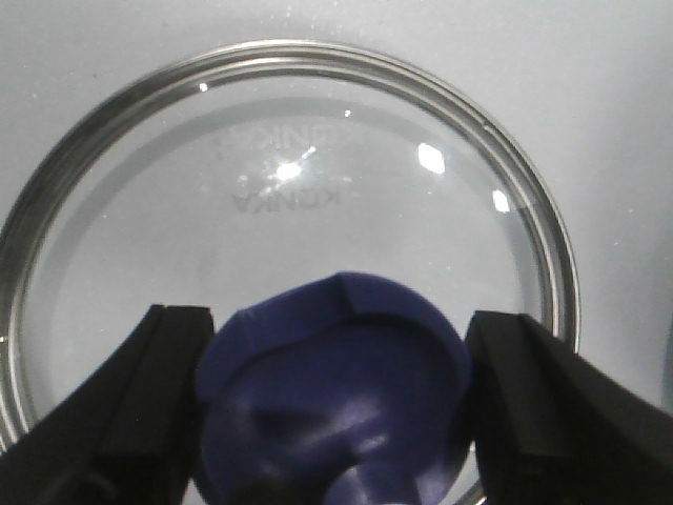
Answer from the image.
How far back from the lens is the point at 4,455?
Around 7.1 cm
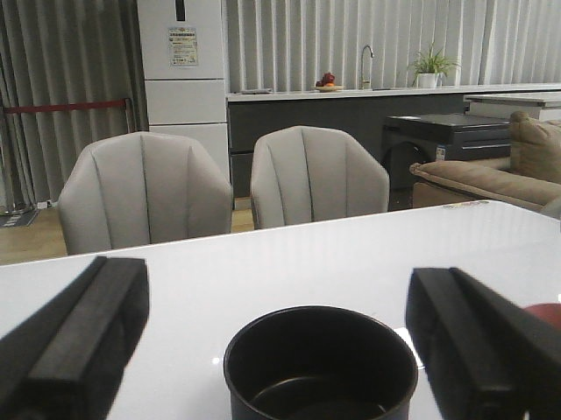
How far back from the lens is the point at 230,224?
Around 131.0 cm
